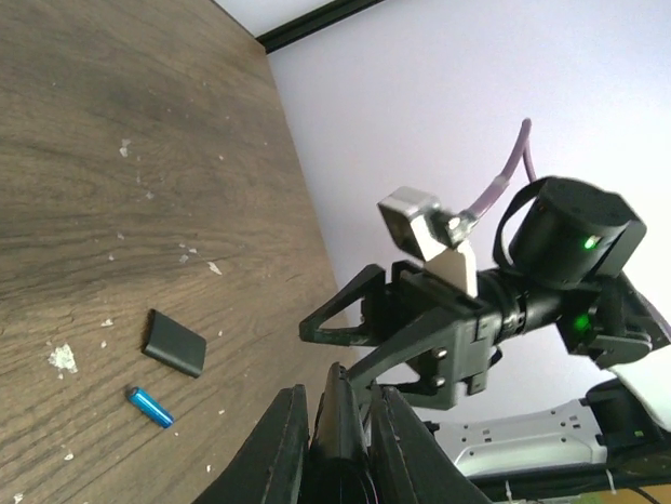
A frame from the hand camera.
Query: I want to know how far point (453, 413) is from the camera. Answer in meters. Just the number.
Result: 0.861
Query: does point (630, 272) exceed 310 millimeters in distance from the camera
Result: Yes
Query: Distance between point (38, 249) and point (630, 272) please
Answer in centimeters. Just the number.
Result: 88.3
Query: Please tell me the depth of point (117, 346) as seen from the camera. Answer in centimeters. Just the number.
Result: 30.9
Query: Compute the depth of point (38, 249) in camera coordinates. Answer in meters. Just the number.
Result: 0.273
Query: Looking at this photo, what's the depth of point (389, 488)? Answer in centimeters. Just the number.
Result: 5.4
